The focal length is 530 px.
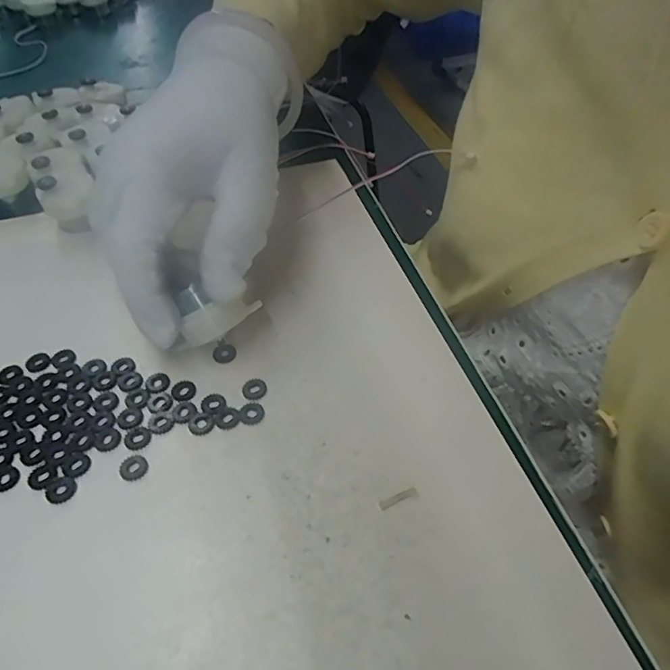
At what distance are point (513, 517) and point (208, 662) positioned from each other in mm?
114

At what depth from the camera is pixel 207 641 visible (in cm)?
17.0

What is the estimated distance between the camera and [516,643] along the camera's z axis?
167 mm

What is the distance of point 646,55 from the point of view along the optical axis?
18.2 centimetres

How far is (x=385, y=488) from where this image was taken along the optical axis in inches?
7.89

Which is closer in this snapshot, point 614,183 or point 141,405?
point 614,183

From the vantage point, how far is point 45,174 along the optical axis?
1.023 ft

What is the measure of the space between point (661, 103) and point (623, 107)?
12mm

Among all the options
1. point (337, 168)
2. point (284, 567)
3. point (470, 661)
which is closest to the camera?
point (470, 661)

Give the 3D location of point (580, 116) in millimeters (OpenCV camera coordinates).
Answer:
(94, -83, 201)

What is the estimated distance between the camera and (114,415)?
0.230 metres

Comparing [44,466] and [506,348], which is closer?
[44,466]

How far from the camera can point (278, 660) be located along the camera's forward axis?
0.547ft

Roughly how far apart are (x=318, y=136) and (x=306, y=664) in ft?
1.042

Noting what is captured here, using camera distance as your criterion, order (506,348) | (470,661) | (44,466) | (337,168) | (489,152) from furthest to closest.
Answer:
(337,168) → (506,348) → (489,152) → (44,466) → (470,661)

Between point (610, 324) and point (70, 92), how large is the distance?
39.8 cm

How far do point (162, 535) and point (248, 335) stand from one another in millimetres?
99

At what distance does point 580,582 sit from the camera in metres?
0.177

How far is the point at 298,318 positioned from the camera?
26.4cm

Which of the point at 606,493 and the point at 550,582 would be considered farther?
the point at 606,493

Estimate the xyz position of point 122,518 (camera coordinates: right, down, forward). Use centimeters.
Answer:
(-8.0, 6.9, 19.8)

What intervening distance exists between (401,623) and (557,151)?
7.27 inches

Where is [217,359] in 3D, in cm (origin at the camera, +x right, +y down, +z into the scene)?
(-5.6, 1.2, 25.0)
